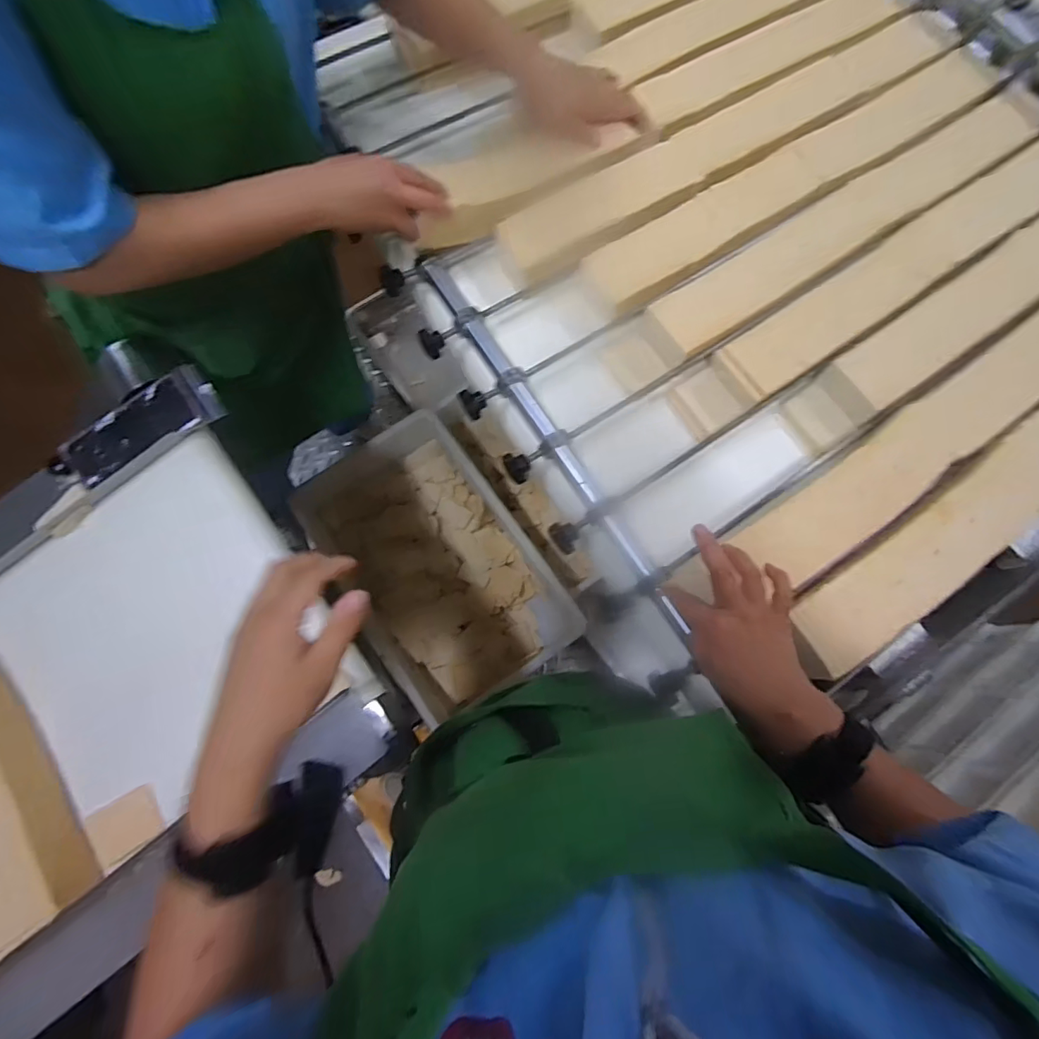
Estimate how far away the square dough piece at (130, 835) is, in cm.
61.9
